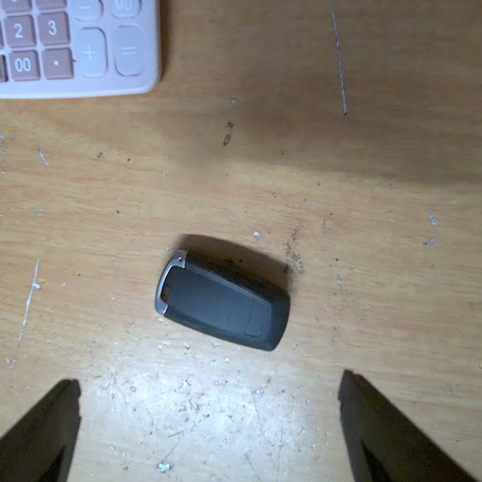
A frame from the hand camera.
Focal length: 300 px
Question: please estimate depth for the black silver-trimmed car key fob at pixel (x=235, y=306)
A) 16.6cm B) 31.9cm
Answer: A

Question: pointing line of jaws within 1.7cm of the black silver-trimmed car key fob at pixel (x=235, y=306)
A) Yes B) No
Answer: B

